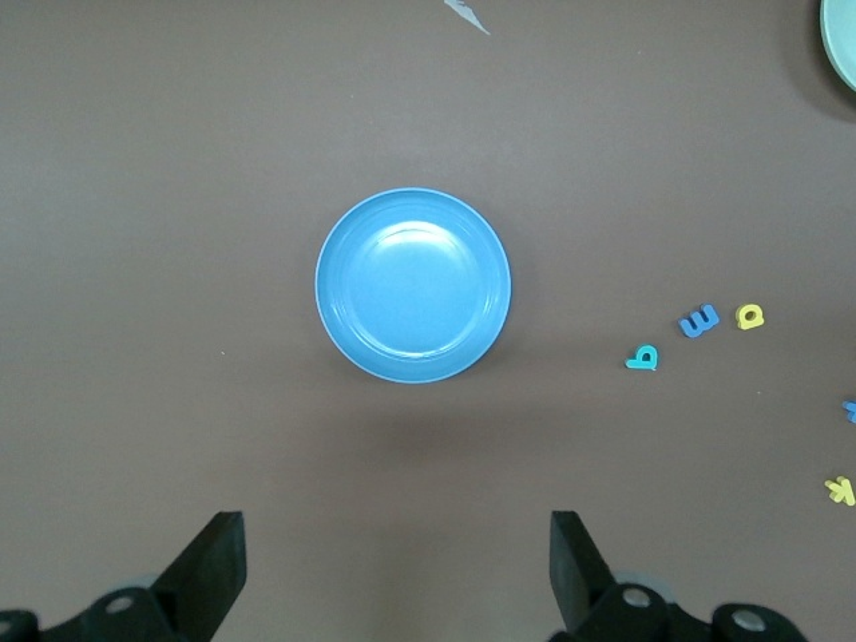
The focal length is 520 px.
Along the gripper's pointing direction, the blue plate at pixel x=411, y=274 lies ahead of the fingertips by 383 millimetres.
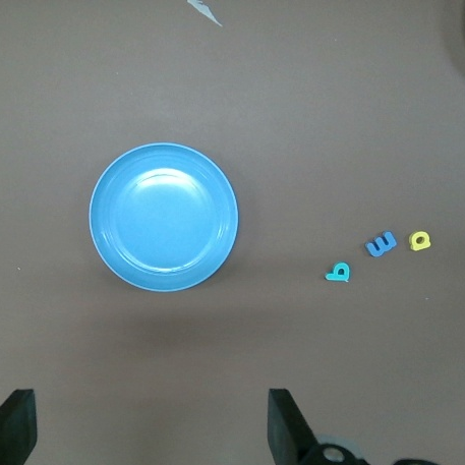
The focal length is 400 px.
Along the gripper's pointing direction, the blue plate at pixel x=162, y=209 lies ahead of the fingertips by 383 millimetres.
